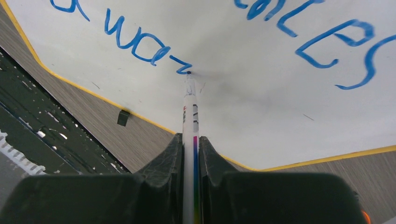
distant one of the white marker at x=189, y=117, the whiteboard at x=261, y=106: the whiteboard
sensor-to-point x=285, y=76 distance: 13.7 cm
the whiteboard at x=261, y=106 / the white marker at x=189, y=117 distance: 7.8 cm
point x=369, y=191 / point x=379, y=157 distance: 7.6 cm
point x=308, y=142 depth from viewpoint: 19.7 cm
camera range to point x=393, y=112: 13.1 cm
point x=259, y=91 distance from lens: 15.9 cm
